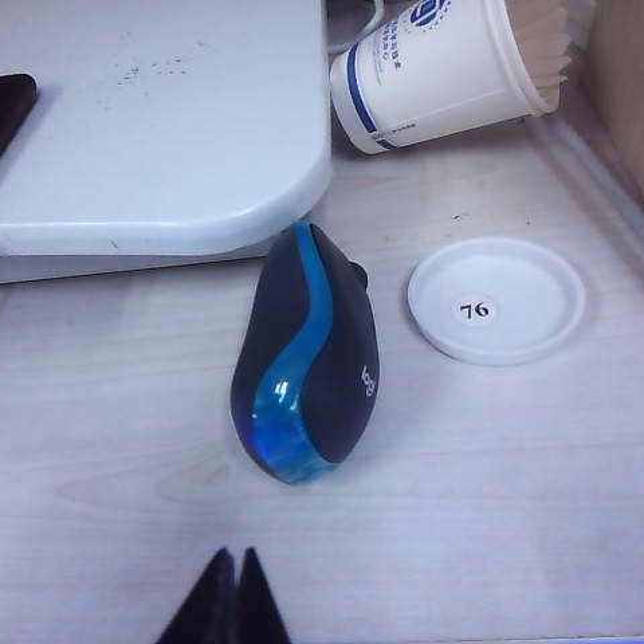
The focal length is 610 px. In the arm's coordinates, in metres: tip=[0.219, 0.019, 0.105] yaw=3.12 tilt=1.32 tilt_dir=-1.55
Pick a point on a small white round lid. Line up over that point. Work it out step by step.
Small white round lid: pixel (498, 299)
Spot straight below the gripper: below the image
Gap right in the image ~ 0.074 m
Gap up in the image ~ 0.143 m
Image right, in the arm's axes = (cos(yaw), sin(yaw)) = (cos(3.12), sin(3.12)) = (-1.000, 0.022)
Image up, in the arm's axes = (-sin(yaw), cos(yaw)) = (-0.022, -1.000)
Move = gap right * image right + gap up * image up = 0.074 * (-1.000, 0.022) + 0.143 * (-0.022, -1.000) = (-0.077, -0.141) m
Target = tip + move = (0.219, 0.019) + (-0.077, -0.141) = (0.142, -0.122) m
Length of the move = sqrt((-0.077)**2 + (-0.141)**2) = 0.161 m
Already lined up (within 0.02 m)? 0.161 >= 0.02, so no
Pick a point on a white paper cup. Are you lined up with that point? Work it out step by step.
White paper cup: pixel (439, 74)
Spot straight below the gripper: below the image
Gap right in the image ~ 0.062 m
Gap up in the image ~ 0.228 m
Image right, in the arm's axes = (cos(yaw), sin(yaw)) = (cos(3.12), sin(3.12)) = (-1.000, 0.022)
Image up, in the arm's axes = (-sin(yaw), cos(yaw)) = (-0.022, -1.000)
Move = gap right * image right + gap up * image up = 0.062 * (-1.000, 0.022) + 0.228 * (-0.022, -1.000) = (-0.067, -0.227) m
Target = tip + move = (0.219, 0.019) + (-0.067, -0.227) = (0.152, -0.208) m
Length of the move = sqrt((-0.067)**2 + (-0.227)**2) = 0.237 m
Lined up (within 0.02 m)? 0.237 >= 0.02, so no
